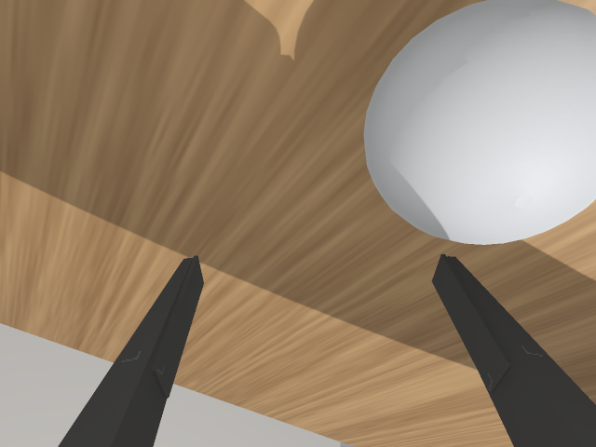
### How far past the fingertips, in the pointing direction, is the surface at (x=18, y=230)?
6.4 cm

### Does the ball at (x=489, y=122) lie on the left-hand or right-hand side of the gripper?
Right

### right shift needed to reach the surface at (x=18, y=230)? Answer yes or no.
No

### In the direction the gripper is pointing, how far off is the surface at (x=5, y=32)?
4.3 cm

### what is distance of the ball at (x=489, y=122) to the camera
5.6 cm

